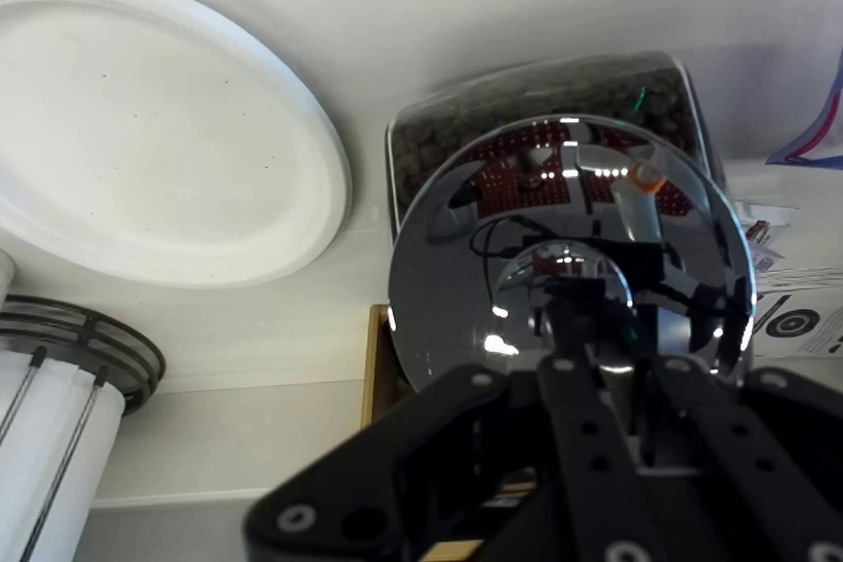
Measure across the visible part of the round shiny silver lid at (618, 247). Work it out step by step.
Physical size ≈ 12.2 cm
Endpoints: (394, 255), (746, 243)
Size in pixels = √((746 − 394)² + (255 − 243)²) = 352 px
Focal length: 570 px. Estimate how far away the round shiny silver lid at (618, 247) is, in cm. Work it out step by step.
Depth = focal length × physical size / size in pixels = 570 × 12.2 / 352 = 19.8 cm
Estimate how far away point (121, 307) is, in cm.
45.3
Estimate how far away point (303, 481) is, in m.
0.09
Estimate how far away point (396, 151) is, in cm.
25.2
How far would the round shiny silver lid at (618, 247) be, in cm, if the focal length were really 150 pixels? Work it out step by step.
Depth = focal length × physical size / size in pixels = 150 × 12.2 / 352 = 5.2 cm
